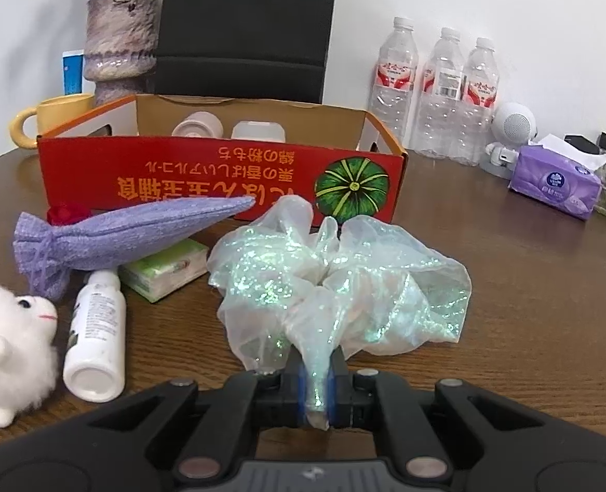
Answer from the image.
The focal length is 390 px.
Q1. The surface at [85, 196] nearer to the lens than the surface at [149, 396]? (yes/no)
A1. No.

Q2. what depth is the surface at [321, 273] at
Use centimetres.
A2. 15.4 cm.

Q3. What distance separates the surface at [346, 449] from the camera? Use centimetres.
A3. 14.3 cm.

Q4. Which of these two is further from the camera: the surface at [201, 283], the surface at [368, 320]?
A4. The surface at [201, 283].

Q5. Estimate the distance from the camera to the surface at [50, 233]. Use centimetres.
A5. 16.8 cm.

